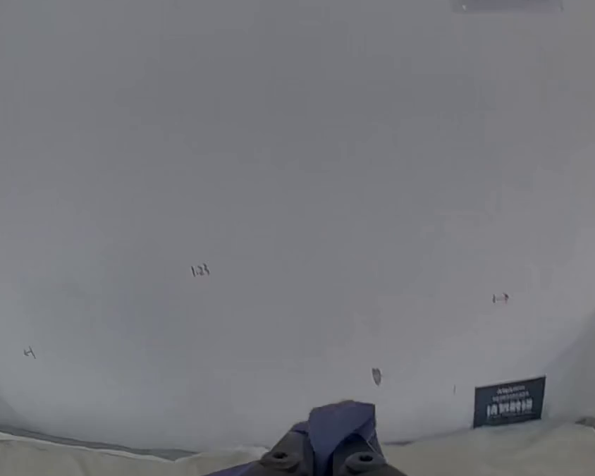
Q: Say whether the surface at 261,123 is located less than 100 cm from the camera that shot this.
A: yes
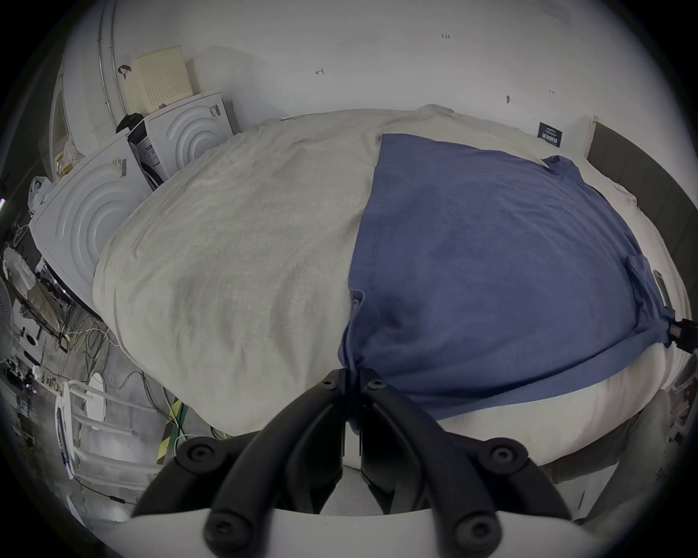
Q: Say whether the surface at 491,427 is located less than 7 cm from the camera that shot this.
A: no
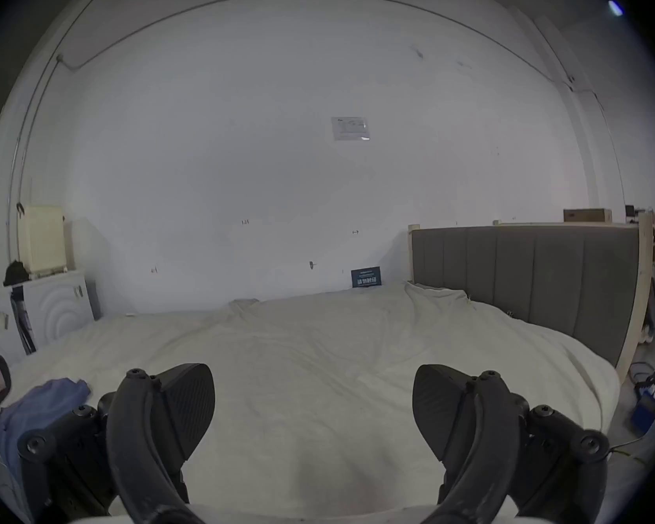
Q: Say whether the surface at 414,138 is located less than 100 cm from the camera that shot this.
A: no
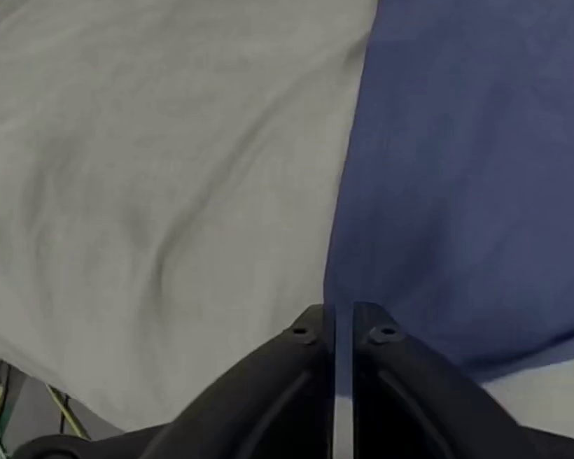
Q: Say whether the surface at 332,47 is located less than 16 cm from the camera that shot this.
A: no
